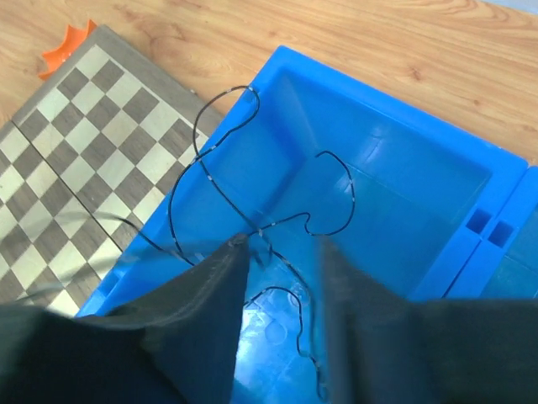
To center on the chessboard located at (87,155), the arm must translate left.
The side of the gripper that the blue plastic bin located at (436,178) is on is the right.
